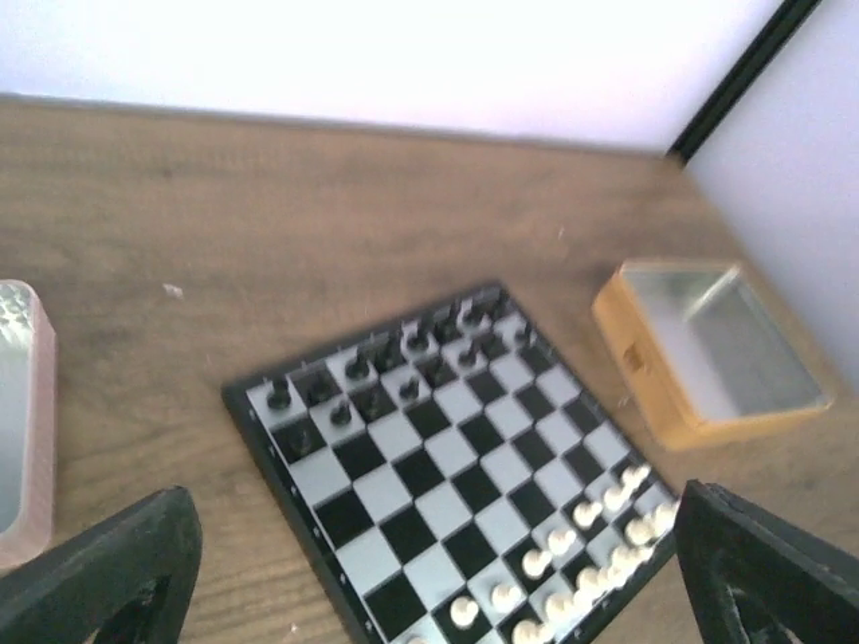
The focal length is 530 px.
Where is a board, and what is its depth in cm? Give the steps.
Location: (434, 466)
Endpoints: (381, 323), (543, 621)
Size in the image = sqrt((543 - 381)^2 + (621 - 323)^2) = 339 px
Real size: about 25.5 cm
Depth = focal length * real size / size in the image = 530 * 25.5 / 339 = 39.9 cm
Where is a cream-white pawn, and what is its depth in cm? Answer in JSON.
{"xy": [463, 609], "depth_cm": 33.7}
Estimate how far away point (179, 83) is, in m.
0.562
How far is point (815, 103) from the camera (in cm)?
69.4
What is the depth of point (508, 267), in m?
0.567
